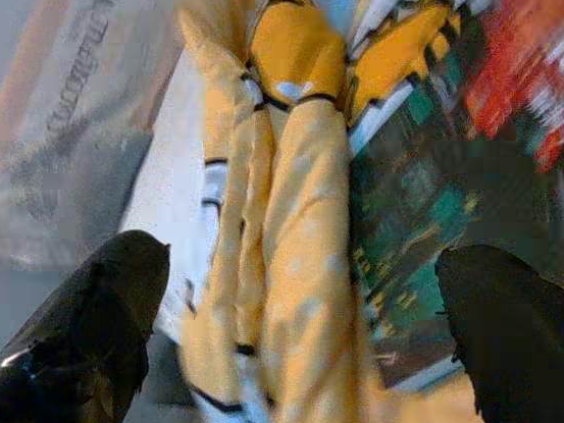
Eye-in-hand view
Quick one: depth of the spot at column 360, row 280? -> About 21.4 cm
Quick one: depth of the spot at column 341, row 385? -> About 18.8 cm
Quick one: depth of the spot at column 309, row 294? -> About 21.3 cm
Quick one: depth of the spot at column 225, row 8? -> About 34.2 cm
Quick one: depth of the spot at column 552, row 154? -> About 14.2 cm
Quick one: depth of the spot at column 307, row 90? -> About 27.9 cm
